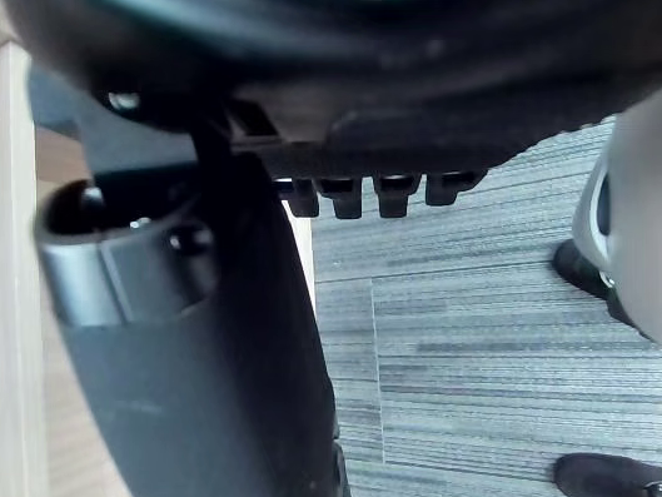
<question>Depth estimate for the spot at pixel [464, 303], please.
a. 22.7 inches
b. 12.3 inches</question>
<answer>a. 22.7 inches</answer>
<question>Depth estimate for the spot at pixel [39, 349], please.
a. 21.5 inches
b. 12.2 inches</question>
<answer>b. 12.2 inches</answer>
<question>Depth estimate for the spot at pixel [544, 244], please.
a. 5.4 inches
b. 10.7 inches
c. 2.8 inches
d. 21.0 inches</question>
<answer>d. 21.0 inches</answer>
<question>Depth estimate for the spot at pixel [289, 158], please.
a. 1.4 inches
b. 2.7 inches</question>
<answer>b. 2.7 inches</answer>
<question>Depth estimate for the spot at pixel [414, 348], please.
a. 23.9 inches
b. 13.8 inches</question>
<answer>a. 23.9 inches</answer>
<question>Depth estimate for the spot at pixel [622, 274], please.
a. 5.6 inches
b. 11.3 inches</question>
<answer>a. 5.6 inches</answer>
